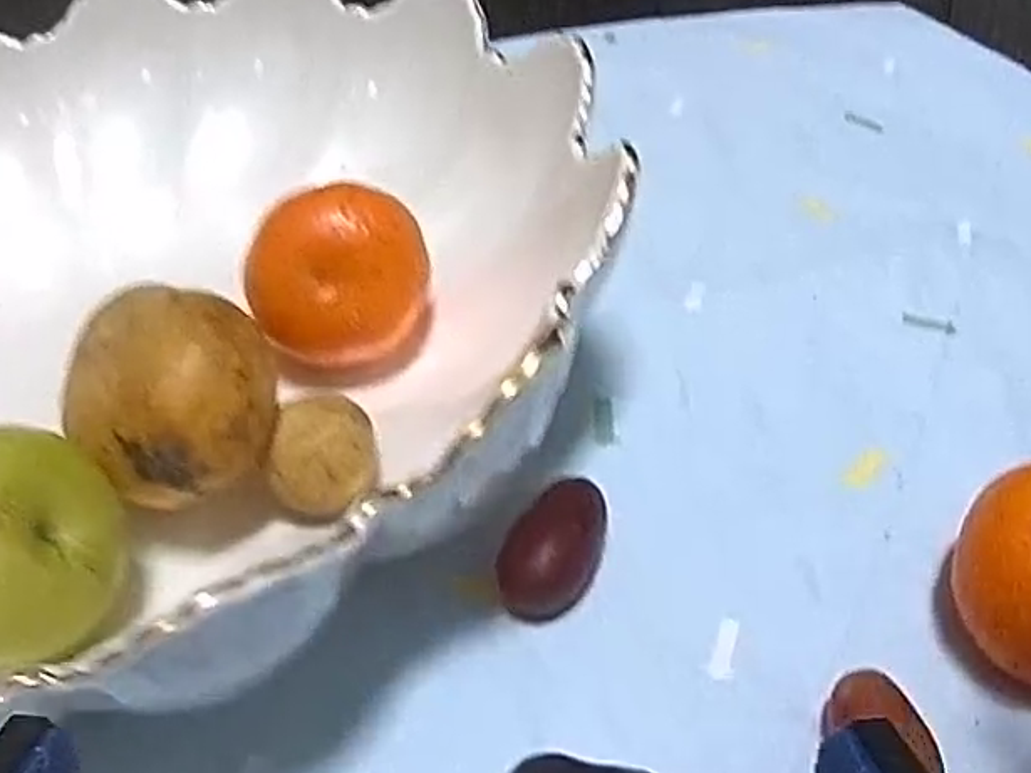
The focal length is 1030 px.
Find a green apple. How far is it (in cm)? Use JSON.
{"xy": [10, 547], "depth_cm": 17.4}
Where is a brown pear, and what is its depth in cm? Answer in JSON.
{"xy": [170, 396], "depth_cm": 19.0}
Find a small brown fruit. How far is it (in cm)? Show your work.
Position in the image: (322, 456)
Edge pixels: (269, 460), (379, 460)
Apparent span = 379 - 269 = 110 px
True span: about 2.3 cm
Depth = focal length * true span / apparent span = 1030 * 2.3 / 110 = 21.5 cm
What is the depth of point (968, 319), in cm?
25.5
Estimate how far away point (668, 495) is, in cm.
22.5
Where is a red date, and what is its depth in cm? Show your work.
Position in the image: (549, 549)
Edge pixels: (520, 619), (586, 479)
Apparent span = sqrt((586 - 520)^2 + (619 - 479)^2) = 155 px
True span: about 3.2 cm
Depth = focal length * true span / apparent span = 1030 * 3.2 / 155 = 21.3 cm
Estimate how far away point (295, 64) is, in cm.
31.1
